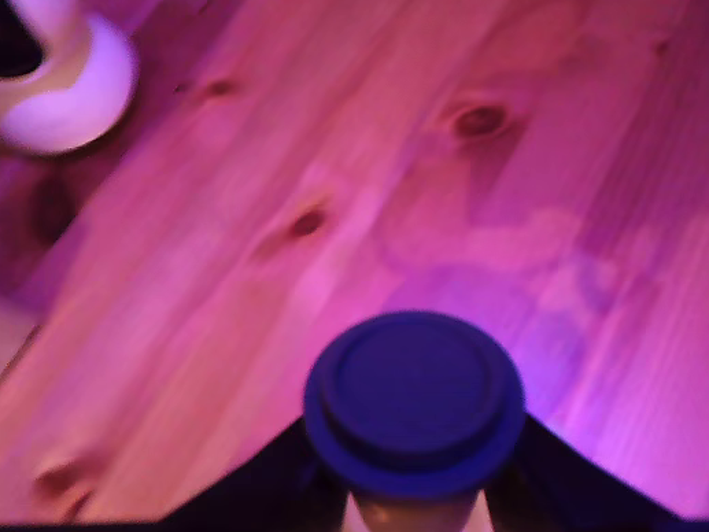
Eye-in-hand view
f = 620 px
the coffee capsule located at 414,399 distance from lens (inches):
3.3
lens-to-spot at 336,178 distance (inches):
12.5
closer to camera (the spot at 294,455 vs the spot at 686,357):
spot at 294,455
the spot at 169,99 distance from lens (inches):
13.5
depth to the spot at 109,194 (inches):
12.9
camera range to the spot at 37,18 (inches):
10.6
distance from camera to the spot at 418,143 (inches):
12.6
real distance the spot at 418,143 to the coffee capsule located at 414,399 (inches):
9.9
